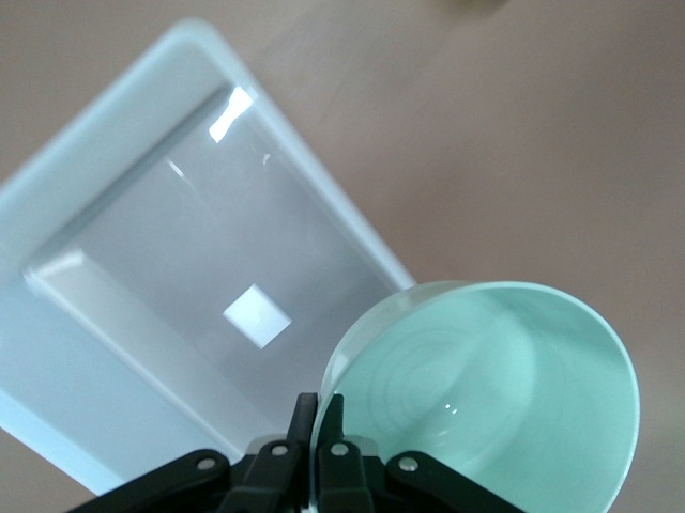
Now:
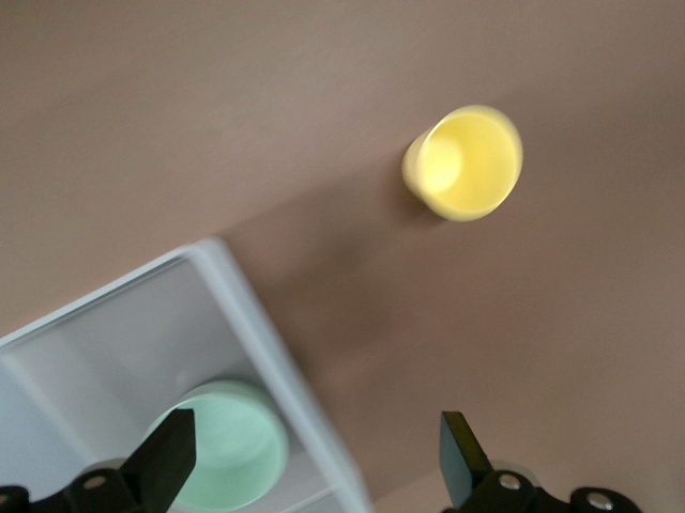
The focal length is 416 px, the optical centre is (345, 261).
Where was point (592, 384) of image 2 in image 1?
out of view
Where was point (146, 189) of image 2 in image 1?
[136, 36]
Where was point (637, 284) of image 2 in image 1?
out of view
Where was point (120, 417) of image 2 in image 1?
[176, 326]
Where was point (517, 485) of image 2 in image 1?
on the gripper
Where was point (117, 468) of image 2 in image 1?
on the gripper
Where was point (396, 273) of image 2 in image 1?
[458, 84]
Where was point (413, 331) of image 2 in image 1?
[493, 158]
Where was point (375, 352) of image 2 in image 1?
[451, 193]
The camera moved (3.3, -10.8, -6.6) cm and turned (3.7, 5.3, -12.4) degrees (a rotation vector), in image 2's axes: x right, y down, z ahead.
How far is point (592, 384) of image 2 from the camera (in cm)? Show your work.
Same point in image 1: out of view, so can't triangulate
Depth ≈ 45.8 cm
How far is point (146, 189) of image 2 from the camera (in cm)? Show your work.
Same point in image 1: (136, 36)
Lens distortion: small
Without the rotation = (136, 36) rotated by (-3.7, -5.3, 12.4) degrees = (147, 17)
Shift in y = 17 − 189 = -172 px
Pixels from centre = 17 − 261 = -244 px
Depth = (focal length × move down − pixels from centre × move ahead) / shift = (416 × (-10.8) − (-244) × (-6.6)) / (-172) = (-4492.8 − 1610.4) / (-172) = -6103.2 / (-172) = 35.5 cm
